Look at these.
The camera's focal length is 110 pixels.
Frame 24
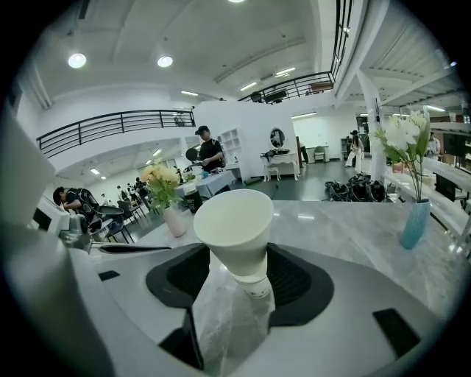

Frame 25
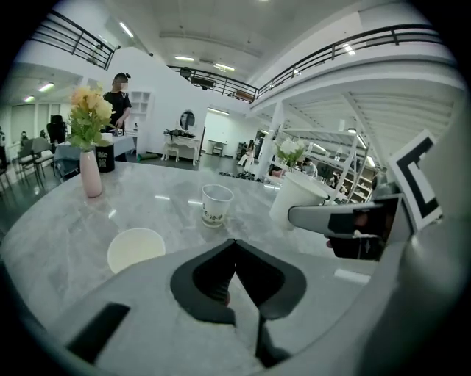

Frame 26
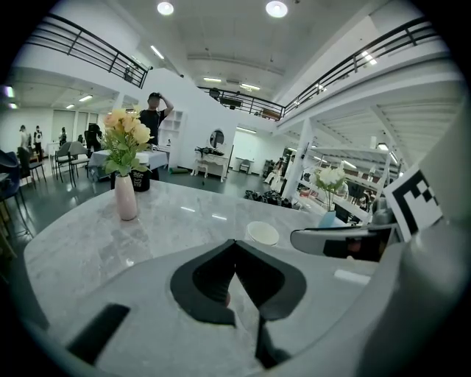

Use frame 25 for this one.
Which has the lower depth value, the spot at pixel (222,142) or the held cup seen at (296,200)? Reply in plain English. Of the spot at pixel (222,142) and the held cup seen at (296,200), the lower depth value goes to the held cup seen at (296,200).
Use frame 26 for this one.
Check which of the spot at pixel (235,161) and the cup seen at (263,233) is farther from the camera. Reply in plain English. As for the spot at pixel (235,161) and the cup seen at (263,233), the farther away is the spot at pixel (235,161).
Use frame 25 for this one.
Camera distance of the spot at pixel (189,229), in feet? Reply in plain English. Seen from the camera, the spot at pixel (189,229) lies at a depth of 0.8 feet.
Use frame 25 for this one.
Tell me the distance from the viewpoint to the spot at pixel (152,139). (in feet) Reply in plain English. The range from the camera to the spot at pixel (152,139) is 8.7 feet.
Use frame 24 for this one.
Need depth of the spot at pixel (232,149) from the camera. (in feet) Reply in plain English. The spot at pixel (232,149) has a depth from the camera of 12.3 feet.
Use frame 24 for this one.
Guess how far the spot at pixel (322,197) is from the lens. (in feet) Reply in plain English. The spot at pixel (322,197) is at a depth of 5.5 feet.
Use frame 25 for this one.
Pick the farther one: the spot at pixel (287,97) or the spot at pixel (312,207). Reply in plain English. In terms of distance to the camera, between the spot at pixel (287,97) and the spot at pixel (312,207) the larger belongs to the spot at pixel (287,97).
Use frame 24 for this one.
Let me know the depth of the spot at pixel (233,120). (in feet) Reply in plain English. In camera coordinates, the spot at pixel (233,120) has a depth of 11.2 feet.
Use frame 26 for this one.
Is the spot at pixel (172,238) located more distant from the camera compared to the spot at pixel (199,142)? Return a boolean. false
